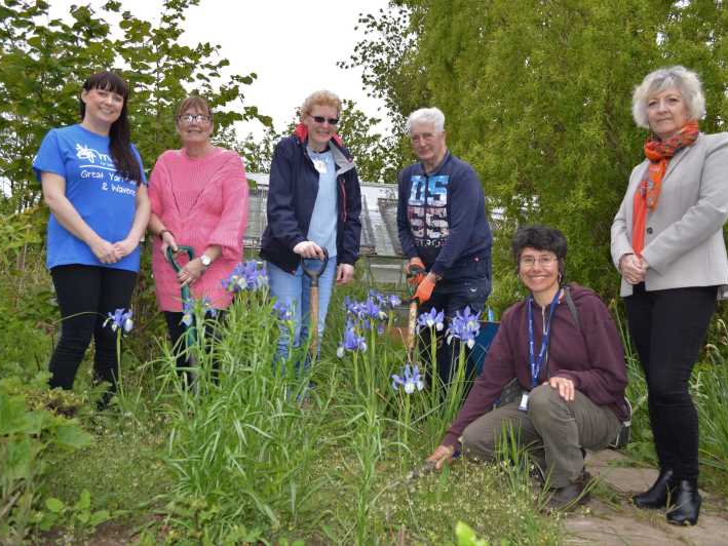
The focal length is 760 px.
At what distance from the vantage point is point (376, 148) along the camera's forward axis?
21.0 metres

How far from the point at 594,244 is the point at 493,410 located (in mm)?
2190

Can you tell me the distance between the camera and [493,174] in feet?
19.2

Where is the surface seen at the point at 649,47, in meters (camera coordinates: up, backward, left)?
(1.50, -5.04, -1.90)

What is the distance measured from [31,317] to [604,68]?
4.08 meters

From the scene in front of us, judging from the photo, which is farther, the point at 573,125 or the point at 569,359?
the point at 573,125

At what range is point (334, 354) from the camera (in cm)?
512

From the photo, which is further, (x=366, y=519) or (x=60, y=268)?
(x=60, y=268)

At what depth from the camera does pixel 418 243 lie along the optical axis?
4330 millimetres

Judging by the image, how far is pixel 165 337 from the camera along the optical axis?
4.99 metres

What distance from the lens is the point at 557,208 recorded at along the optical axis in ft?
17.5

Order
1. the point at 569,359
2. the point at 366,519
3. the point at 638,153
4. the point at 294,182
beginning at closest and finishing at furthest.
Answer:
the point at 366,519, the point at 569,359, the point at 294,182, the point at 638,153

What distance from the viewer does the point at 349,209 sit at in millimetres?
4430

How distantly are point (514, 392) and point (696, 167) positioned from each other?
131 centimetres

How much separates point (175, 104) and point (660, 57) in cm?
326

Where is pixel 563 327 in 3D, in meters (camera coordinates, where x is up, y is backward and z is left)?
(-0.25, -3.43, -0.90)

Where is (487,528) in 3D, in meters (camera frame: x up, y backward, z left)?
(-0.93, -2.77, -0.45)

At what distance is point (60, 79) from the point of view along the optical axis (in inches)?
181

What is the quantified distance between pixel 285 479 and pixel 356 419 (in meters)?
0.35

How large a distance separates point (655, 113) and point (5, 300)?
4.68 m

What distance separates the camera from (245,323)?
317cm

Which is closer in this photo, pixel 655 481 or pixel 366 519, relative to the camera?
pixel 366 519

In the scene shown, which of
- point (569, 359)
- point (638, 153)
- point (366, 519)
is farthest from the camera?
point (638, 153)
